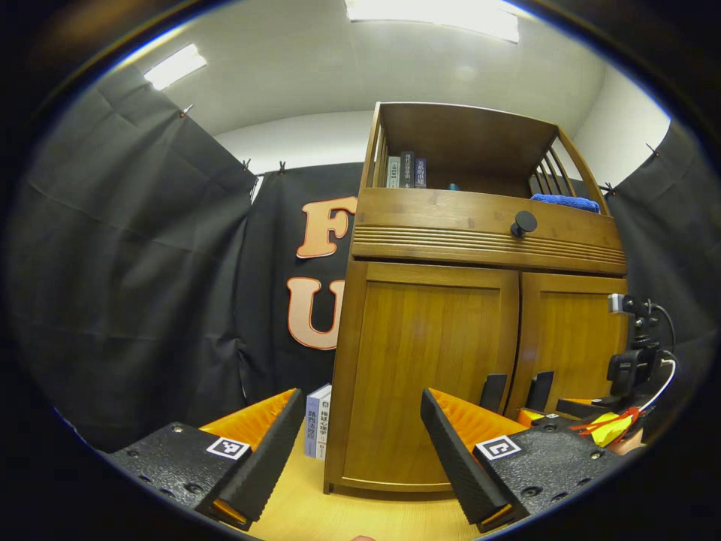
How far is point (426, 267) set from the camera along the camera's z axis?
34.9cm

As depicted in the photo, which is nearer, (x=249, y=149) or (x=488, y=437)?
(x=488, y=437)

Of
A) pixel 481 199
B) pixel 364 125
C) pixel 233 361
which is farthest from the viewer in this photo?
pixel 364 125

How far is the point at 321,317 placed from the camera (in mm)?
883

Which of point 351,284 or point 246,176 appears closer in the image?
point 351,284

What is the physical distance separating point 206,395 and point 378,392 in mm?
806

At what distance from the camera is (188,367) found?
2.142 ft

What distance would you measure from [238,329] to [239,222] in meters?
0.560

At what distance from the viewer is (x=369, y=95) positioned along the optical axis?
5.105ft

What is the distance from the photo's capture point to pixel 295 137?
1687mm

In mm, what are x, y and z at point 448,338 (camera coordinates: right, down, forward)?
(128, 112, 319)

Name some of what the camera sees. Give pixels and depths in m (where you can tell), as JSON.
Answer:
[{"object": "wooden tabletop", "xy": [306, 518]}, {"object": "shoe cabinet", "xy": [479, 353], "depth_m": 0.303}]

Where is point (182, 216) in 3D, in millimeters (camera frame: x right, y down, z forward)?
(-680, -239, 717)

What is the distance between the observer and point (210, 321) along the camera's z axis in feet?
2.641

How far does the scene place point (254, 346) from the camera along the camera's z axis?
92.3 cm

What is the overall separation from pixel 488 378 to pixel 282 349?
852 mm

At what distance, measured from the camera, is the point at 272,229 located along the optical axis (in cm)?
105.5

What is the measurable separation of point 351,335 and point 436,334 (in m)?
0.126
